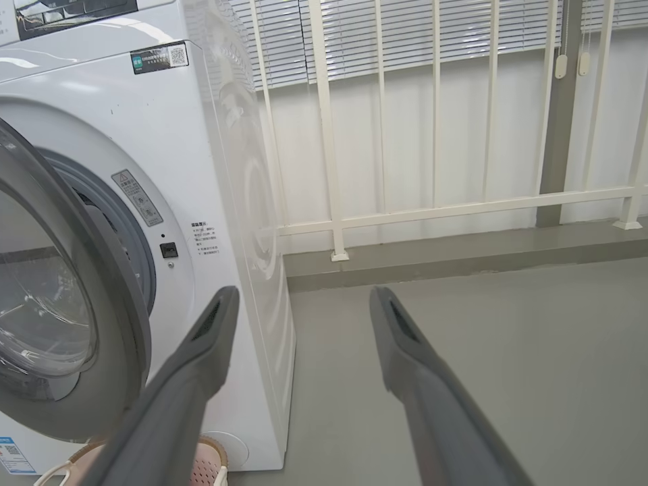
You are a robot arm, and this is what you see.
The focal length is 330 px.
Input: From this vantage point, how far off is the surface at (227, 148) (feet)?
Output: about 1.5 ft
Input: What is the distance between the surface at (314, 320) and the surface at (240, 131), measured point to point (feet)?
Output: about 2.4 ft
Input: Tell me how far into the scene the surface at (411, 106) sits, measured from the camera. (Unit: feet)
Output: about 4.5 ft
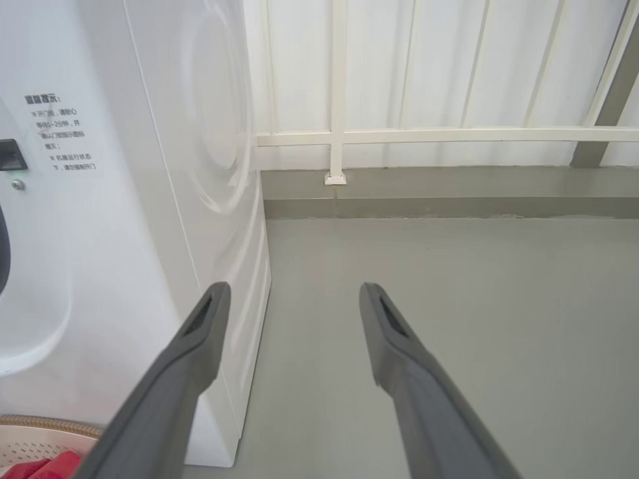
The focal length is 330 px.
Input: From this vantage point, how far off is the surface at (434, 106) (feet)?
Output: about 3.8 ft
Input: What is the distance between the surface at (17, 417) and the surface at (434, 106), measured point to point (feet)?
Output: about 4.3 ft
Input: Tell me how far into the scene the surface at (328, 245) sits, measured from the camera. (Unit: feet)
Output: about 3.3 ft
